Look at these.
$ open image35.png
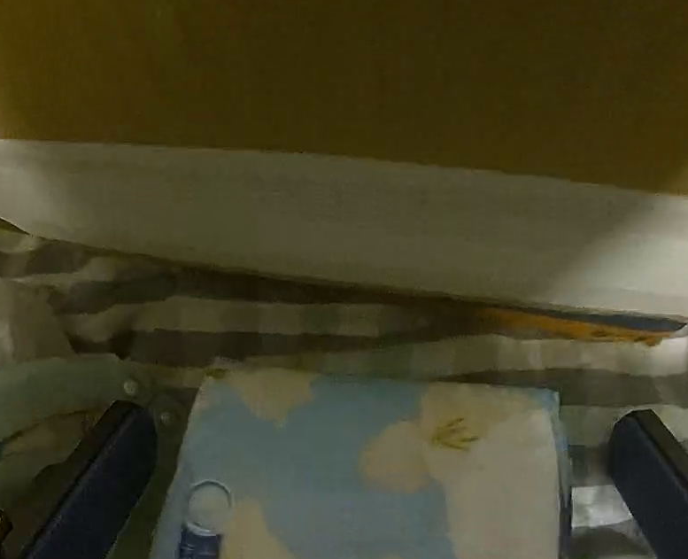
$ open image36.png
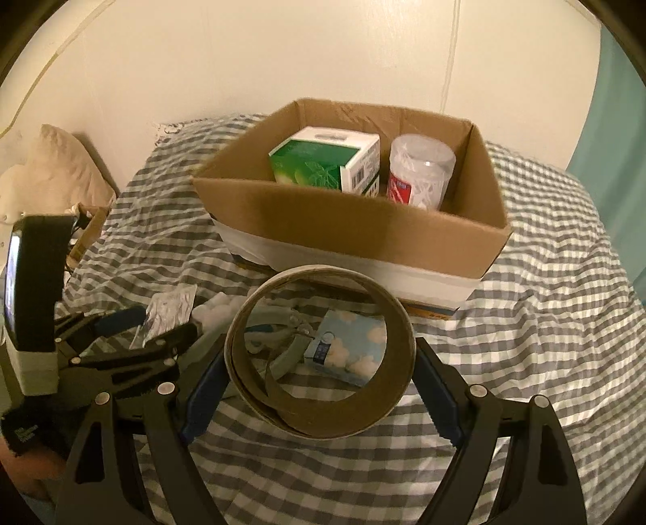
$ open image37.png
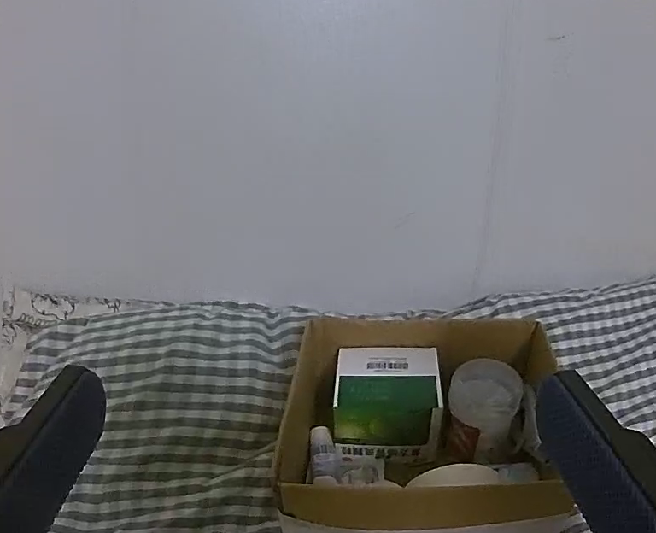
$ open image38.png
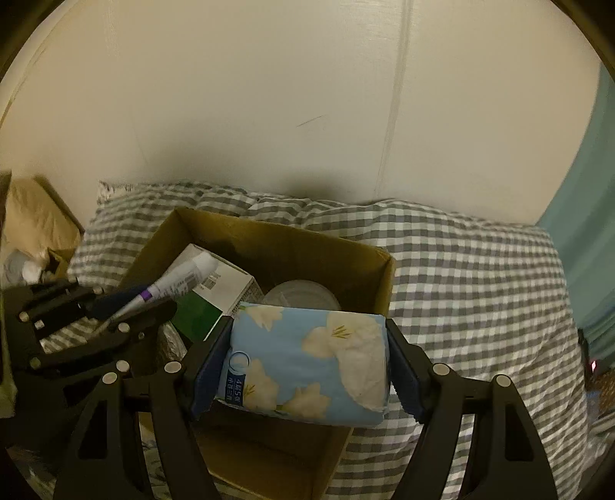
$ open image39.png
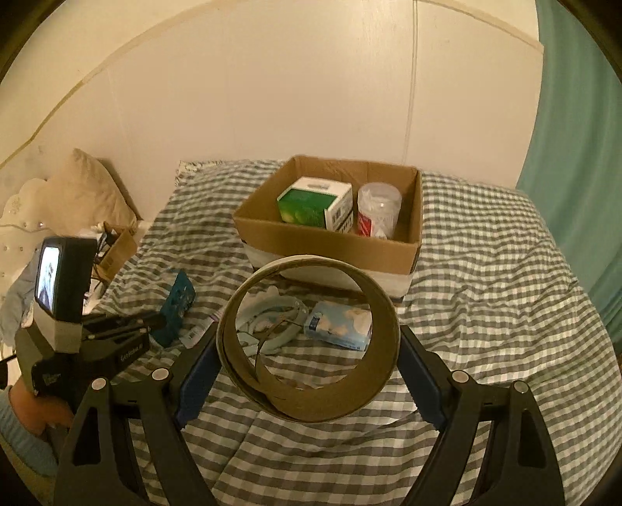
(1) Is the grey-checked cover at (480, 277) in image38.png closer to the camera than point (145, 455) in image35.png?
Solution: nope
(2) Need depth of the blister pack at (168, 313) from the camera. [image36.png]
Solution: 185 mm
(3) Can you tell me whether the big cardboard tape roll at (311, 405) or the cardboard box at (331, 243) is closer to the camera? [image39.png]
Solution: the big cardboard tape roll
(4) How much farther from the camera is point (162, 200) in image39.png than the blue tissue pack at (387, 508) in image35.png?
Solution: 568 mm
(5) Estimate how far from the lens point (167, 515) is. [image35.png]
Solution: 90 mm
